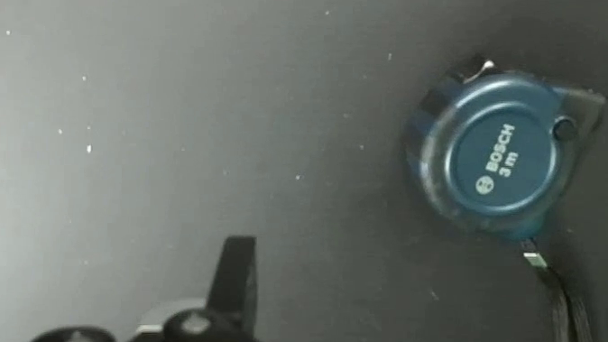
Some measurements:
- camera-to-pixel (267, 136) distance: 26.9 cm
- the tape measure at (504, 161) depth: 23.6 cm
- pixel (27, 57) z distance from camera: 25.9 cm
